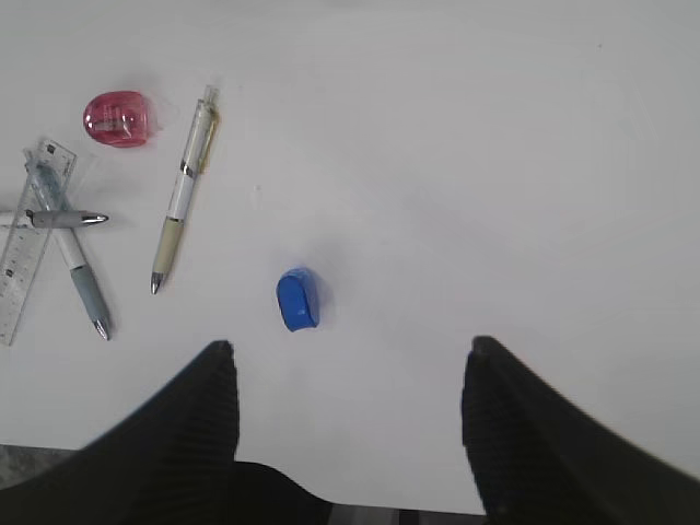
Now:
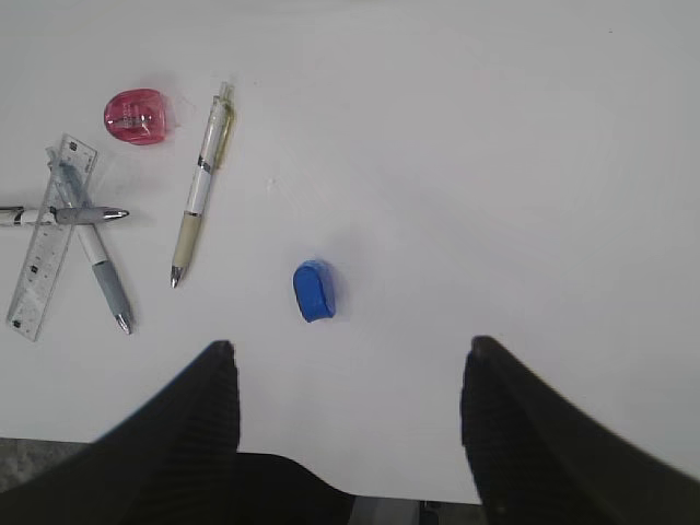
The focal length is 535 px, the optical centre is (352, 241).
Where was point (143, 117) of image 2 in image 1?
[125, 119]
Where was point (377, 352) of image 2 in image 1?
[361, 361]
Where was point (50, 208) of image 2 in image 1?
[27, 211]
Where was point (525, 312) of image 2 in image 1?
[509, 322]
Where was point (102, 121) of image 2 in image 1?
[81, 124]
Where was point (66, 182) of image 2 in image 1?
[43, 184]
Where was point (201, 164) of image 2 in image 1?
[184, 169]
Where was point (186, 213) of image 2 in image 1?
[167, 219]
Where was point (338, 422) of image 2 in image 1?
[321, 431]
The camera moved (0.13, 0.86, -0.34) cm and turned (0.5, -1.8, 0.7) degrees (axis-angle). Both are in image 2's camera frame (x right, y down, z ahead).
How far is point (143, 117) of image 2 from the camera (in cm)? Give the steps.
In image 1: (125, 119)
Lens distortion: small
Without the rotation = (125, 119) rotated by (-0.5, 1.8, -0.7) degrees = (144, 128)
Disparity in y = 128 − 117 = 11 px
Pixels from centre = 128 − 241 = -113 px
Depth = (focal length × move down − pixels from centre × move ahead) / disparity = (535 × 0.86 − (-113) × (-0.34)) / 11 = (460.1 − 38.42) / 11 = 421.68 / 11 = 38.3 cm
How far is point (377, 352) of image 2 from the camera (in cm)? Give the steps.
In image 1: (361, 361)
Lens distortion: small
Without the rotation = (361, 361) rotated by (-0.5, 1.8, -0.7) degrees = (379, 366)
Disparity in y = 366 − 352 = 14 px
Pixels from centre = 366 − 241 = 125 px
Depth = (focal length × move down − pixels from centre × move ahead) / disparity = (535 × 0.86 − 125 × (-0.34)) / 14 = (460.1 − (-42.5)) / 14 = 502.6 / 14 = 35.9 cm
